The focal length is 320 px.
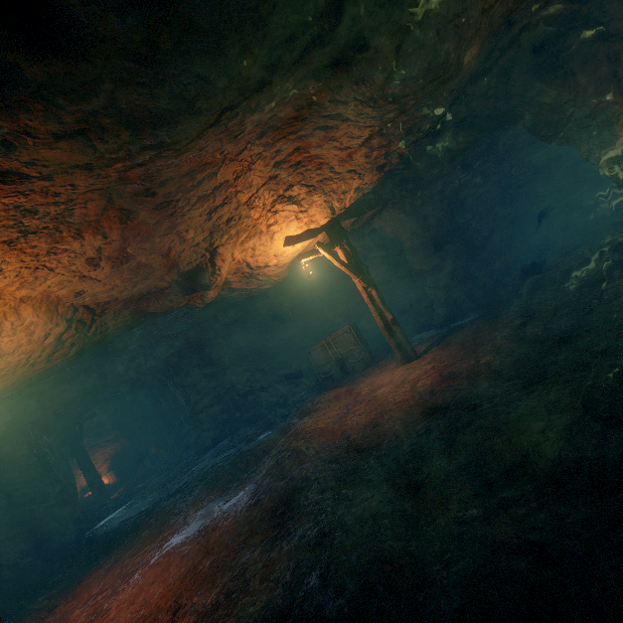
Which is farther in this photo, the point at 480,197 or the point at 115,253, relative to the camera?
the point at 480,197

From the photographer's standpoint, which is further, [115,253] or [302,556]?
[115,253]

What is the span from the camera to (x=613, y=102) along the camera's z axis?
279 inches

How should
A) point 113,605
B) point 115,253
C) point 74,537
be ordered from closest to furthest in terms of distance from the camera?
1. point 113,605
2. point 115,253
3. point 74,537

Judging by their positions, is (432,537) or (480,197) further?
(480,197)

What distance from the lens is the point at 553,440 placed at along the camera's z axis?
306cm

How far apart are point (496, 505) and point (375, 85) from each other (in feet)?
17.5

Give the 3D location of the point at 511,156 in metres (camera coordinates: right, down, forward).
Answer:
(8.54, -6.63, 13.60)

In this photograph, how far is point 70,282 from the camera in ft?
20.3

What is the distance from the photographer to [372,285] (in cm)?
932

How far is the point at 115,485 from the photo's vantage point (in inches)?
741

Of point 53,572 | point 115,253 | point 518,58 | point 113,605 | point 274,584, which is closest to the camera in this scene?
point 274,584

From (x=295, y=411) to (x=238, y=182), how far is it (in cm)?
781

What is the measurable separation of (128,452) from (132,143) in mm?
21939

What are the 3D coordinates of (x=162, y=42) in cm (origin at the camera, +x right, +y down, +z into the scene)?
(-125, -225, 264)

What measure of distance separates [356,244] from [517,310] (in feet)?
23.0

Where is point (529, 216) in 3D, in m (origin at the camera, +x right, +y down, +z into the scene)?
(11.29, -4.95, 16.50)

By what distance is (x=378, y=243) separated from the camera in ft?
45.4

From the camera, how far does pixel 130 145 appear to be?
12.0ft

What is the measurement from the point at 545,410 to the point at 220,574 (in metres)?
4.37

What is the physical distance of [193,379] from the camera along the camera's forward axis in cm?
1429

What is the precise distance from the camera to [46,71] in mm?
2429

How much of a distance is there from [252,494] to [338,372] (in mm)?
7058
